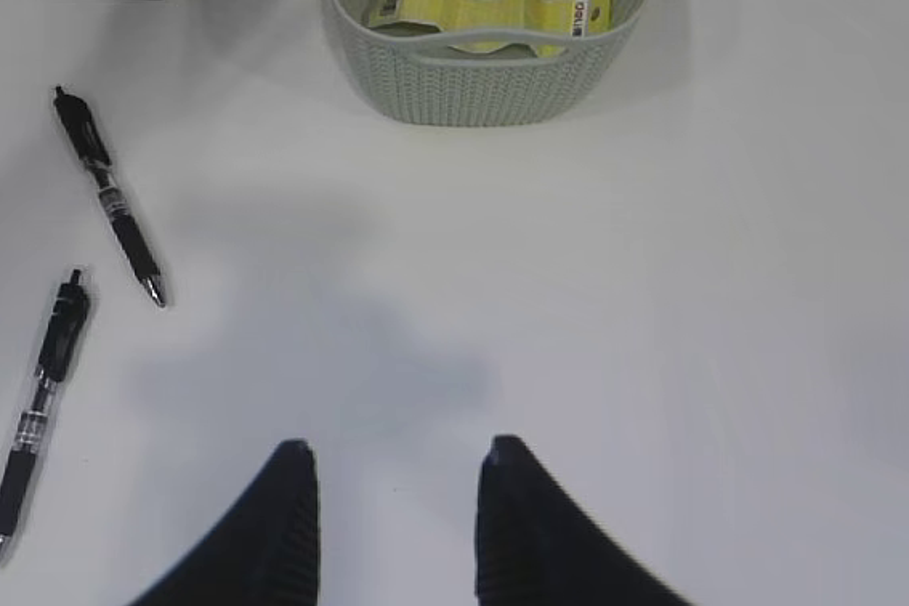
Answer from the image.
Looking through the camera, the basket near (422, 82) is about 38.3 centimeters away.
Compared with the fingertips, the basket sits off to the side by 2.0 centimeters to the right.
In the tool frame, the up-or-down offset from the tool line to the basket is 0.9 centimeters up.
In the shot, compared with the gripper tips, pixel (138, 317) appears higher.
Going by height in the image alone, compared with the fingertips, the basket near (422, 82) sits higher.
